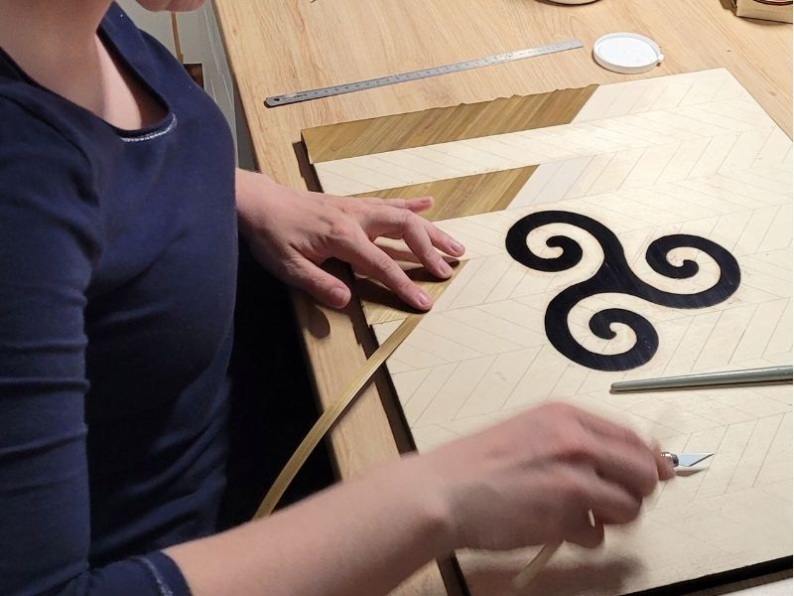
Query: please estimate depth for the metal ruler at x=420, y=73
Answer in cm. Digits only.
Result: 120.1
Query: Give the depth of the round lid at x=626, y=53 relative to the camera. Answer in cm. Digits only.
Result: 121.5
